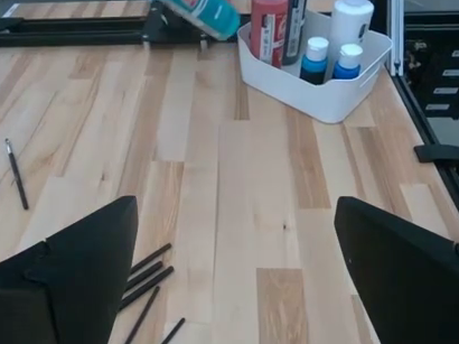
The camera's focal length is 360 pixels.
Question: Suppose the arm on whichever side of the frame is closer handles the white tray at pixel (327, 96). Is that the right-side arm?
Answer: Yes

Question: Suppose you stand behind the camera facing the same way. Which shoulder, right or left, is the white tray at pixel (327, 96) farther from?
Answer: Left

